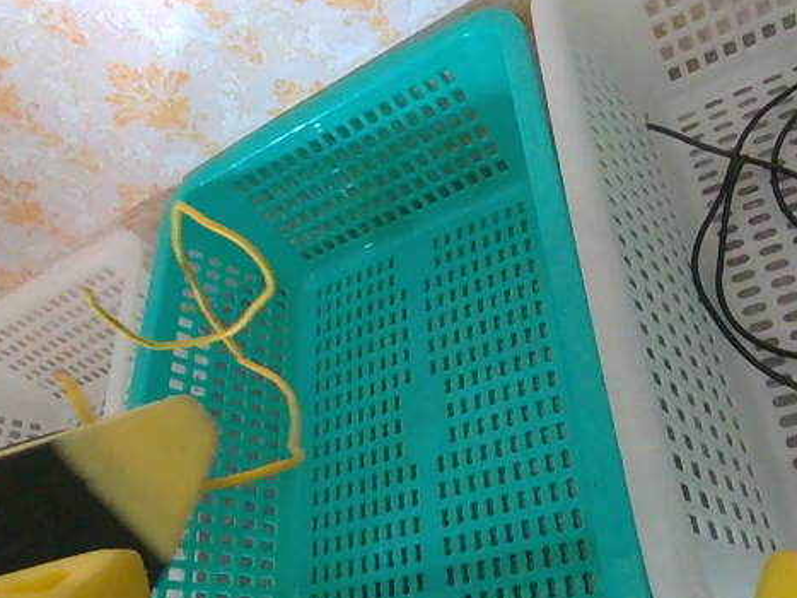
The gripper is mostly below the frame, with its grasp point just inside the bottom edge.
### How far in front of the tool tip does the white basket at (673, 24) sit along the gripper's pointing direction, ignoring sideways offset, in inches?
13.1

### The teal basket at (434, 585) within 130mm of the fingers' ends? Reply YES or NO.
NO

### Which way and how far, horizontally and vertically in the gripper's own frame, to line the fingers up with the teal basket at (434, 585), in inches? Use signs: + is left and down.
0.4, 7.8

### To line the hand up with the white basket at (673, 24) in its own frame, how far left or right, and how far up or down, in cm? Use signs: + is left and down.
-12.2, -6.4

